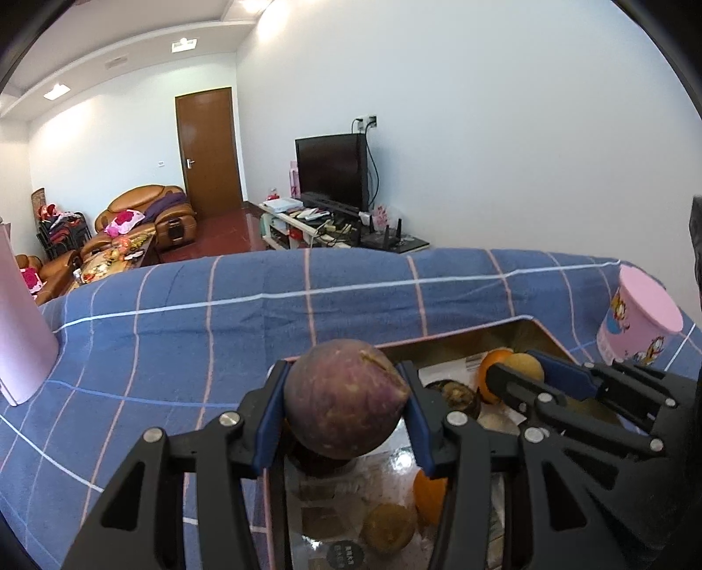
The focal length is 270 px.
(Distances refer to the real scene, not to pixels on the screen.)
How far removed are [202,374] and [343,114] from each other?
5.817 feet

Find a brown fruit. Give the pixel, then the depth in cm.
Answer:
(388,526), 8.9 cm

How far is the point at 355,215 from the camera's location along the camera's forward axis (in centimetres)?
140.4

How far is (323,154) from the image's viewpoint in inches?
59.63

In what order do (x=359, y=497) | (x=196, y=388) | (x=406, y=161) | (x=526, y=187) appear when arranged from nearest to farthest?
1. (x=359, y=497)
2. (x=196, y=388)
3. (x=526, y=187)
4. (x=406, y=161)

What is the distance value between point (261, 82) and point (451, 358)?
3.392 meters

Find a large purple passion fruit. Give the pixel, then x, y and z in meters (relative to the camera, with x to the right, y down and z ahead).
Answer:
(344,397), at (0.000, 0.031, 0.083)

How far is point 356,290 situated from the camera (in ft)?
0.712

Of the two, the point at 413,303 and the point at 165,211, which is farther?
the point at 165,211

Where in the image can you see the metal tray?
[544, 334]

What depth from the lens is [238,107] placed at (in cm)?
308.3

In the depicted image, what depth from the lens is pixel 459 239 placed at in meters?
1.122

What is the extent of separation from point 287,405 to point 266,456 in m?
0.024

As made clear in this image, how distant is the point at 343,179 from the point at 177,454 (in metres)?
1.595

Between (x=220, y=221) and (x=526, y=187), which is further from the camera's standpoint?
(x=220, y=221)

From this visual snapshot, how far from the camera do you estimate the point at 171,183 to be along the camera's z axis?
3.094m

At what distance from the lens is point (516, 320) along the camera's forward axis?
17.7 centimetres

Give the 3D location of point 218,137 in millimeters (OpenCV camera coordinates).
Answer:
(-1896, -2472, 3203)

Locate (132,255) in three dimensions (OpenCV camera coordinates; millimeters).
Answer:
(-1423, -301, 1382)

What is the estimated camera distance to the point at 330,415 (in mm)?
82
